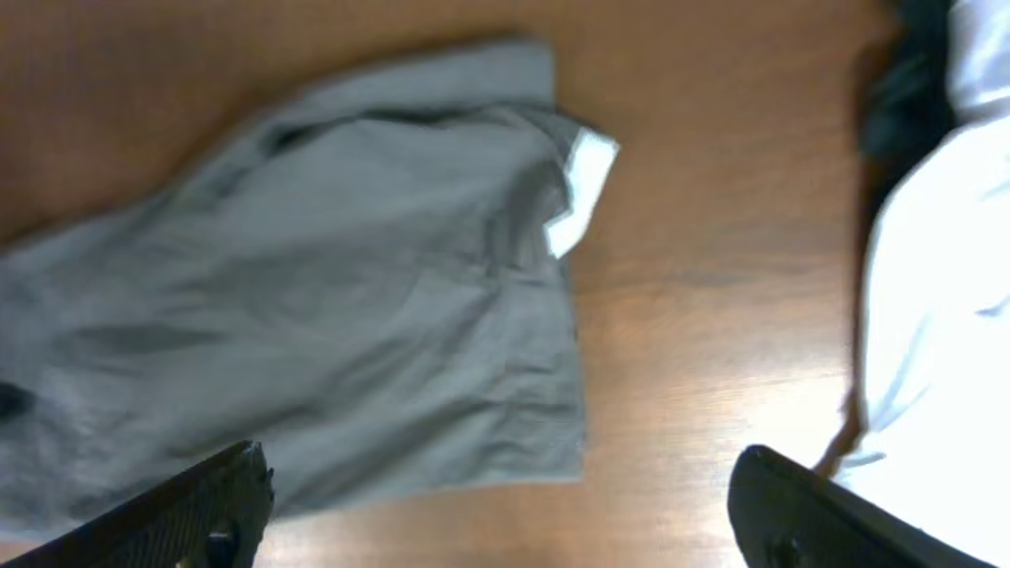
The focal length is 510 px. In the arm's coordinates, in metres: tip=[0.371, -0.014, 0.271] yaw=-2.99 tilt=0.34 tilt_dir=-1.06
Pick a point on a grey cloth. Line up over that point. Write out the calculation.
Grey cloth: pixel (313, 308)
Where the gripper would land: (551, 289)
Gap right in the picture ≈ -0.185 m
Gap up in the picture ≈ -0.019 m
Picture right, in the arm's axes = (cos(yaw), sin(yaw)) = (cos(-2.99), sin(-2.99)) = (-0.989, -0.151)
Picture up, in the arm's axes = (-sin(yaw), cos(yaw)) = (0.151, -0.989)
Move = gap right × picture right + gap up × picture up = -0.185 × (-0.989, -0.151) + (-0.019) × (0.151, -0.989) = (0.180, 0.047) m
Goal = tip + move = (0.371, -0.014) + (0.180, 0.047) = (0.551, 0.033) m
Length of the move = √(0.180² + 0.047²) = 0.186 m
Lined up before moving (within 0.02 m)? 0.186 ≥ 0.02, so no
